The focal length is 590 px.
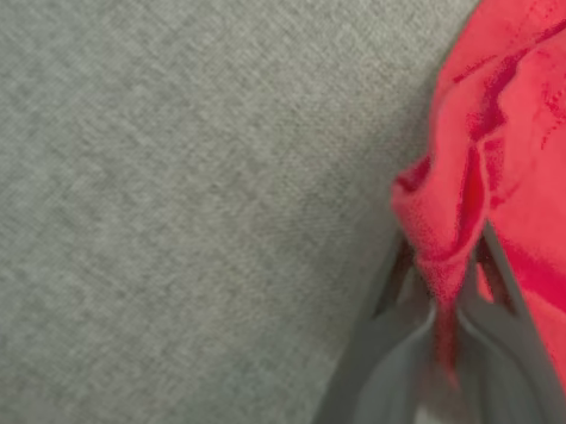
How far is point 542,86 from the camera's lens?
0.131 meters

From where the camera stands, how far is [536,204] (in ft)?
0.409

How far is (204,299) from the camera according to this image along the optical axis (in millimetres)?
103

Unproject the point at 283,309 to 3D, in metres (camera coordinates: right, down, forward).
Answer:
(0.000, 0.017, 0.107)

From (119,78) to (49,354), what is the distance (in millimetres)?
45

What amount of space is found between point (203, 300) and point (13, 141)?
0.037 m

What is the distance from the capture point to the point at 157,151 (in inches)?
4.09

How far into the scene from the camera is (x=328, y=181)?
0.113 m

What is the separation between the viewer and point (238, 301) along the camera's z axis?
10.5 cm

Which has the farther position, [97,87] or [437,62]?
[437,62]

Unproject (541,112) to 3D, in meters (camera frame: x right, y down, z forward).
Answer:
(0.061, -0.024, 0.130)

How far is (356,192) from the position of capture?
0.376 ft

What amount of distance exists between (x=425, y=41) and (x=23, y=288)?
0.297 ft

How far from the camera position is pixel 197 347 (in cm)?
10.2

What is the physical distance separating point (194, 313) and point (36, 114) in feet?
0.129

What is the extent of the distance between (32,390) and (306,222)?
0.049 meters

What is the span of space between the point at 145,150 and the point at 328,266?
3.7 centimetres

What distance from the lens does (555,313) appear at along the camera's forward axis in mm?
114

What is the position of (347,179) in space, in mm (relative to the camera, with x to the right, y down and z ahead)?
(13, -7, 114)

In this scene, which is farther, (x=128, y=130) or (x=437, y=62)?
(x=437, y=62)
